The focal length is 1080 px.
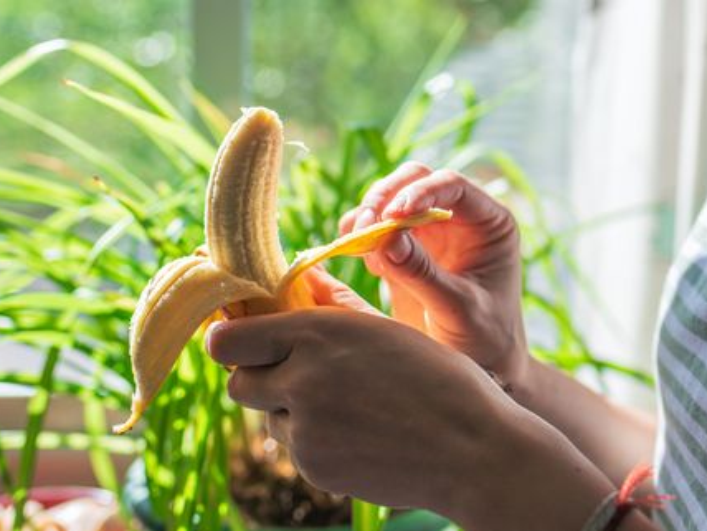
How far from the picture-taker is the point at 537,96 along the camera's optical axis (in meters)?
1.47

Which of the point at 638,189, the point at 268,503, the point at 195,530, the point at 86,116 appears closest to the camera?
the point at 195,530

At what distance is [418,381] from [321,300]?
3.1 inches

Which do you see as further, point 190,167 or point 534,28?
point 534,28

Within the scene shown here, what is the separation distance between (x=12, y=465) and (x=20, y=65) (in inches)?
25.1

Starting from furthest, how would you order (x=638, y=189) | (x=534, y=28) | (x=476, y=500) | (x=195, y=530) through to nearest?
(x=534, y=28)
(x=638, y=189)
(x=195, y=530)
(x=476, y=500)

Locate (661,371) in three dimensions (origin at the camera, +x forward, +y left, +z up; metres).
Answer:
(0.73, -0.21, -0.07)

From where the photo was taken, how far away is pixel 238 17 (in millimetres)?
1285

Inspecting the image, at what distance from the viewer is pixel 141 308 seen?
1.73 feet

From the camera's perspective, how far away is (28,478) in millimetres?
772

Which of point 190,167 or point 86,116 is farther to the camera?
point 86,116

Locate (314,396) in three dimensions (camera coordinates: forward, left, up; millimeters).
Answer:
(531, 19, -64)

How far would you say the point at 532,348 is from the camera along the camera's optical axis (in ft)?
3.28

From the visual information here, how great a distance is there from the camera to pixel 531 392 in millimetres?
770

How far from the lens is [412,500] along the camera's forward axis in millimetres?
554

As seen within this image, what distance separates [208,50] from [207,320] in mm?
779

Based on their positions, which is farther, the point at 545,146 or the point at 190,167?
the point at 545,146

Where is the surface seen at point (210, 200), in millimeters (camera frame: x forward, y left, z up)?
(524, 70, 31)

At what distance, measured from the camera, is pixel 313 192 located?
0.91 m

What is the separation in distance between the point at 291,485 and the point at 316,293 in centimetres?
43

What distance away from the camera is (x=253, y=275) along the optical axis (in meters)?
0.54

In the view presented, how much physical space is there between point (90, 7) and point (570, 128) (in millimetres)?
778

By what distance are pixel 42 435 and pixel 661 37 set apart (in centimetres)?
78
